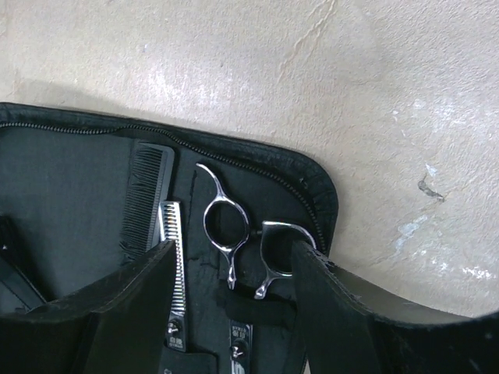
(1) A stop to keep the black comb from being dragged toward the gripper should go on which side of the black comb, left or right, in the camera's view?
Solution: right
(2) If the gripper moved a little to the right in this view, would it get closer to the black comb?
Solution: no
